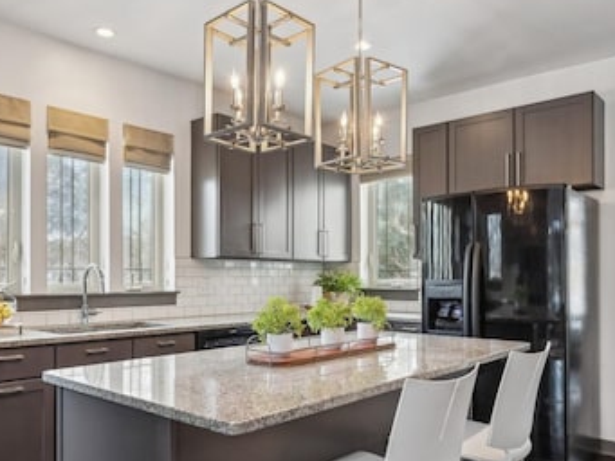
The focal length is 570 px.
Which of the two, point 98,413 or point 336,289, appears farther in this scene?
point 336,289

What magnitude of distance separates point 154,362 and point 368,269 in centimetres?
378

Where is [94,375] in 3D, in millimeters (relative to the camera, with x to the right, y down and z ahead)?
(-678, 463, 1749)

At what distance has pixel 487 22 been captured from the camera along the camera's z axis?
3.65 m

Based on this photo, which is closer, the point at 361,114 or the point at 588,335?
the point at 361,114

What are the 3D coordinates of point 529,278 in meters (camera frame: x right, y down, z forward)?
(1.38, 0.31, 3.73)

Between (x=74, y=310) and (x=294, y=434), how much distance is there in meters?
2.33

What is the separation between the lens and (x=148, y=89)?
167 inches

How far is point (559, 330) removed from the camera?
364 centimetres

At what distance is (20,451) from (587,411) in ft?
11.8

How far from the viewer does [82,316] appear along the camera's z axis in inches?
142

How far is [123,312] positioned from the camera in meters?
3.91

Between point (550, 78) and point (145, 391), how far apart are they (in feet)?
13.3

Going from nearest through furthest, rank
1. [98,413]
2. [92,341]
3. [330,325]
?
[98,413] < [330,325] < [92,341]

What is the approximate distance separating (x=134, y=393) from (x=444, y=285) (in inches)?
116

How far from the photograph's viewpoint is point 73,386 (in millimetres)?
1628

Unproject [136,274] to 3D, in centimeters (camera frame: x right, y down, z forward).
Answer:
(-126, 33, 410)

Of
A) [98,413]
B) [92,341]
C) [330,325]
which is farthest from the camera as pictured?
[92,341]

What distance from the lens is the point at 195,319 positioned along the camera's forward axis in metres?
4.14

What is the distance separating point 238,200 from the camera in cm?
445

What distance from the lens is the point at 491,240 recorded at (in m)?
3.90

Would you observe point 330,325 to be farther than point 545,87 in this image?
No

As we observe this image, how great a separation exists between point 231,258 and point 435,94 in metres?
2.23
